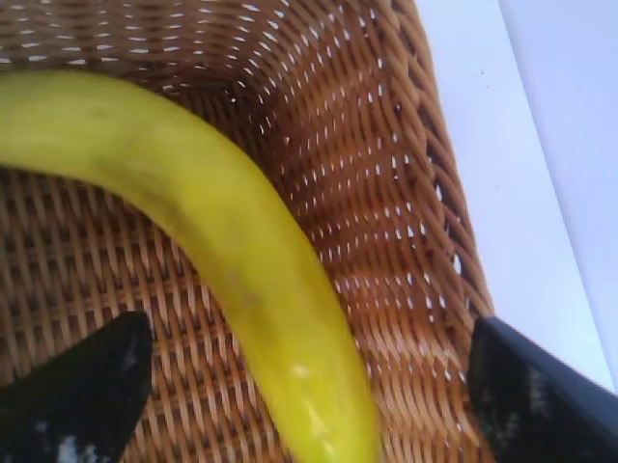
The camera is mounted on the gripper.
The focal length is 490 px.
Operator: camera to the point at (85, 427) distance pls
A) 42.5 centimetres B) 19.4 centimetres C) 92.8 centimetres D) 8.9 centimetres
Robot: D)
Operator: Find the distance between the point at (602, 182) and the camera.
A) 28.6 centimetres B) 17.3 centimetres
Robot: A)
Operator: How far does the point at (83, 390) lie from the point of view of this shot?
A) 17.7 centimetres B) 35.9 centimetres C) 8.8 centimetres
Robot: C)
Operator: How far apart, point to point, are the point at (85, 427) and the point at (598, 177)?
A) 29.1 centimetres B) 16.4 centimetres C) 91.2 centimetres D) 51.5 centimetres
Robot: A)
